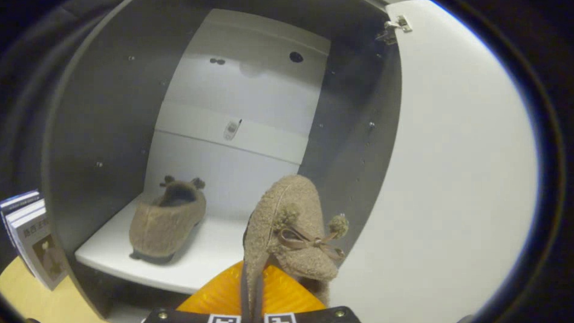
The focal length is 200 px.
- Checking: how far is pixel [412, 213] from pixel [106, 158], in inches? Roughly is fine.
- 15 inches
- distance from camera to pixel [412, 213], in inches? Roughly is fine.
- 7 inches
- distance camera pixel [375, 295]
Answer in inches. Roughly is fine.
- 6 inches
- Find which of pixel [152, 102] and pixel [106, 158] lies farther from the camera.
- Pixel [152, 102]
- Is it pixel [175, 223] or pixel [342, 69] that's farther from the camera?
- Pixel [342, 69]
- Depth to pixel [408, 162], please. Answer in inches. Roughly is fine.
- 8 inches
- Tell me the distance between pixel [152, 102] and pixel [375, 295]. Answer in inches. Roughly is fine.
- 20 inches
